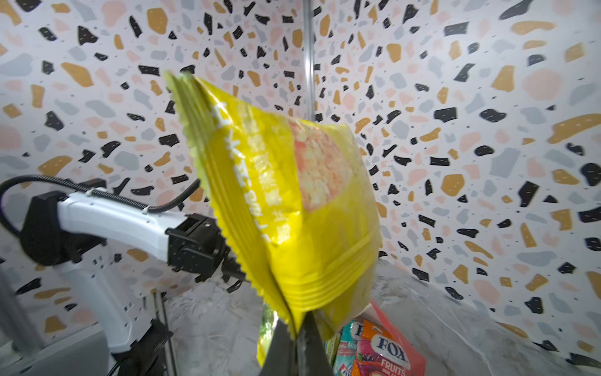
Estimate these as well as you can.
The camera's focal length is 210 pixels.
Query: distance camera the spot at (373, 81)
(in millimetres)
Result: 724
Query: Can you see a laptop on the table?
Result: No, there isn't one.
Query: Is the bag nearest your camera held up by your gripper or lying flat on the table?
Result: It is held up by the gripper.
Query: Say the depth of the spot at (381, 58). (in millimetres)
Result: 685
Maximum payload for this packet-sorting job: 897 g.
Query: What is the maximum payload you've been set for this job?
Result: 897 g
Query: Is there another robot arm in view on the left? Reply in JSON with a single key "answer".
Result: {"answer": "yes"}
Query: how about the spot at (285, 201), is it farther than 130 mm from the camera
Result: no
